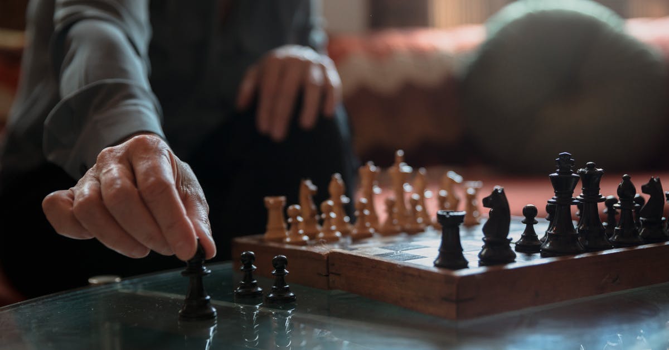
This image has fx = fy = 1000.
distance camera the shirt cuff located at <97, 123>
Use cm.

92.0

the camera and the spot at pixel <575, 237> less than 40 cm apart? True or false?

False

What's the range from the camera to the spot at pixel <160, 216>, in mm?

727

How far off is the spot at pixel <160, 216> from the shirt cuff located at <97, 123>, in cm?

22.7

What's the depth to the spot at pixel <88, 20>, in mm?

1050

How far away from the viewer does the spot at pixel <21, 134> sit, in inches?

47.5

